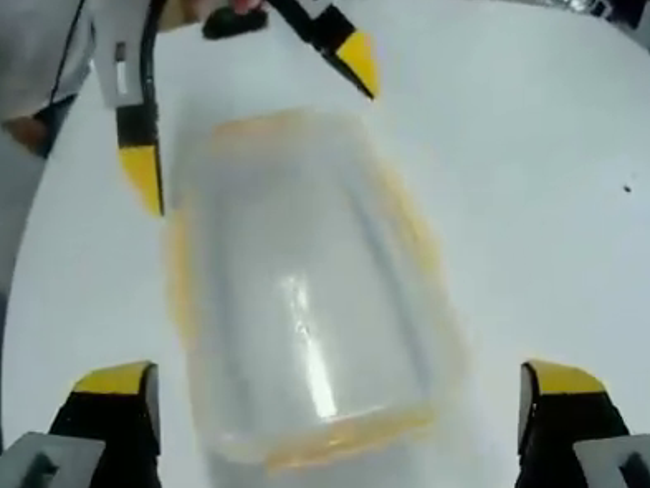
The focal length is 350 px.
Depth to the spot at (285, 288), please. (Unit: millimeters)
223 mm.
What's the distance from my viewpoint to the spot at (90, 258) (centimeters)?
23.4 cm.
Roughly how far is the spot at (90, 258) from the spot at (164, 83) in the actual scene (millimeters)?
243 mm.
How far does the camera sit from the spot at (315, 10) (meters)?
0.159 m.
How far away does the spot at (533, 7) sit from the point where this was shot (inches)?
21.6 in.
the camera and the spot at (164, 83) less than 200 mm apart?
No.
